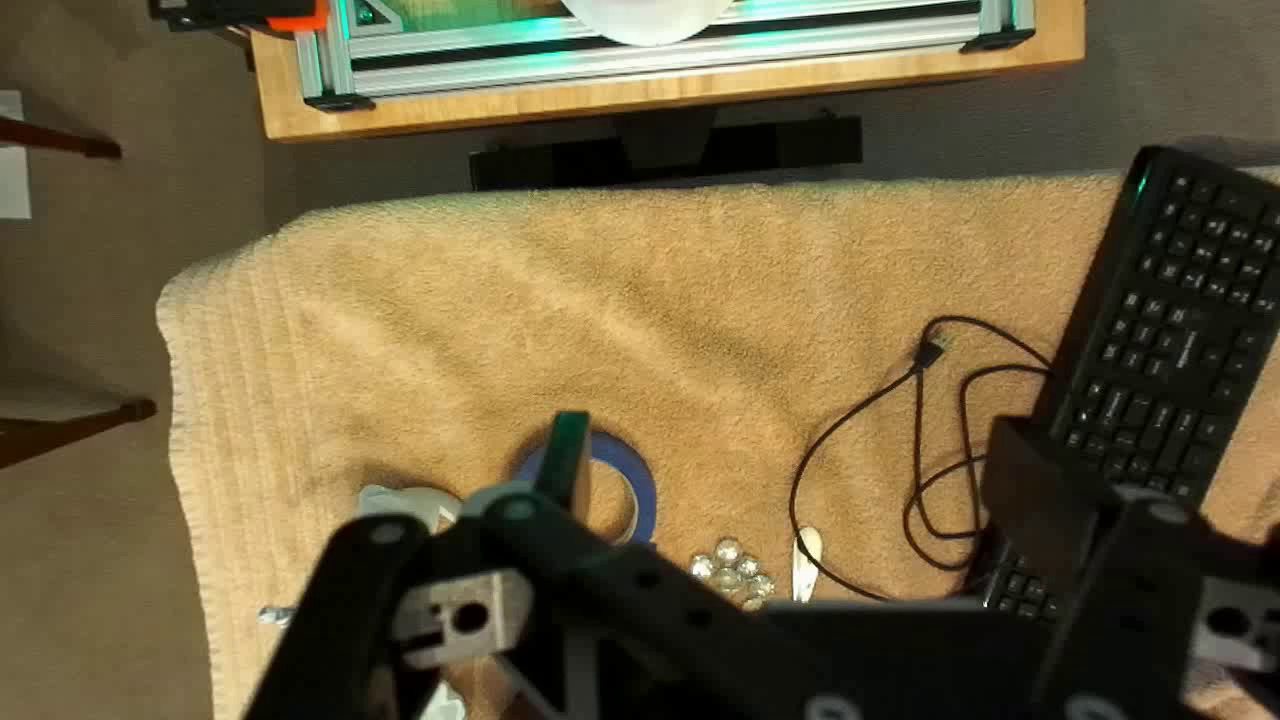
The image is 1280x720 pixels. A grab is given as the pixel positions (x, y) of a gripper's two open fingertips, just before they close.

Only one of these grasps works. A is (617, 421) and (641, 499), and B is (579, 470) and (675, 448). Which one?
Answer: B

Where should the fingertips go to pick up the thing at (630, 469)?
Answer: [[615, 482], [661, 462]]

